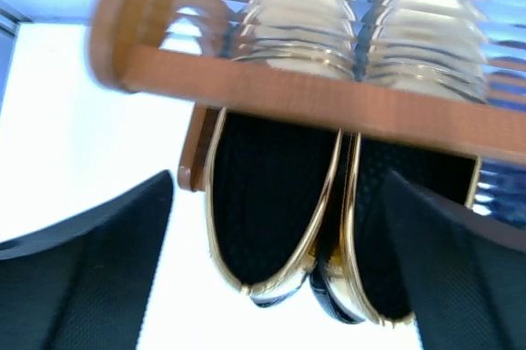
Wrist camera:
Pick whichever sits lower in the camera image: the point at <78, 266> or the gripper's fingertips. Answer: The point at <78, 266>
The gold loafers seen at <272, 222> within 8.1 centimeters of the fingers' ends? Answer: Yes
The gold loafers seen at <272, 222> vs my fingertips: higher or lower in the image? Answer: Lower
